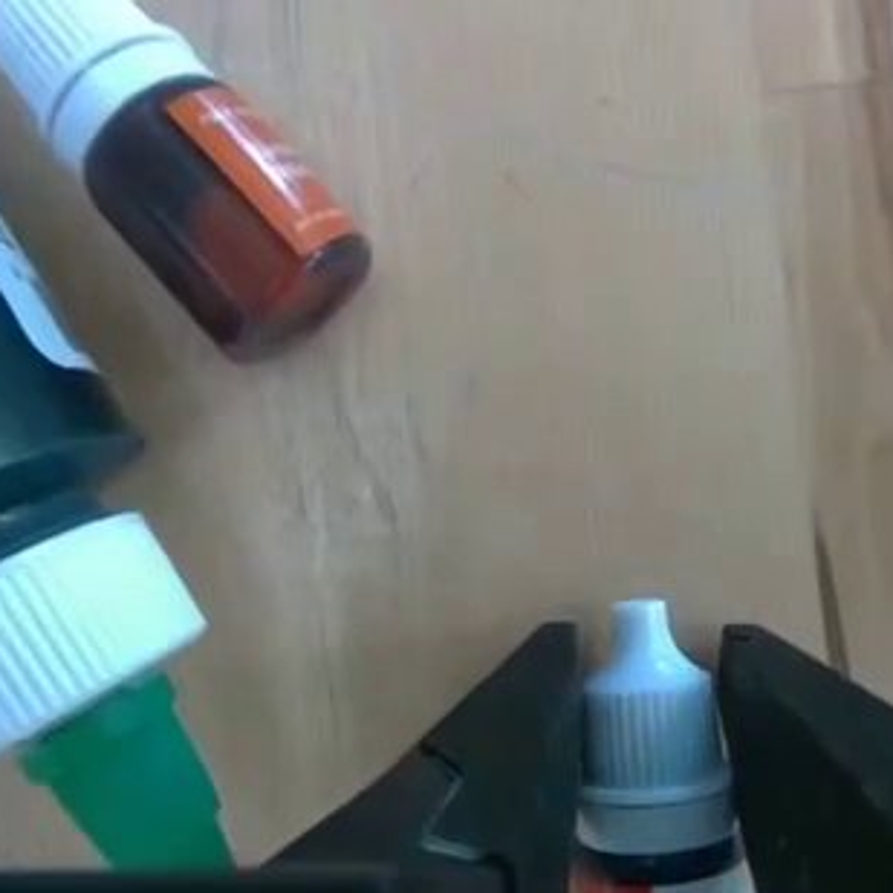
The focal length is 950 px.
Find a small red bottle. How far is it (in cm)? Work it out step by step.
Pixel: (232, 221)
Edges: (101, 210), (233, 93)
Apparent span = sqrt((233 - 101)**2 + (210 - 93)**2) = 176 px
True span ~ 1.7 cm
Distance = focal length * true span / apparent span = 950 * 1.7 / 176 = 9.2 cm
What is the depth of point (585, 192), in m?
0.105
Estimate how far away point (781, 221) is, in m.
0.106
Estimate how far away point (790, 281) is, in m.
0.106
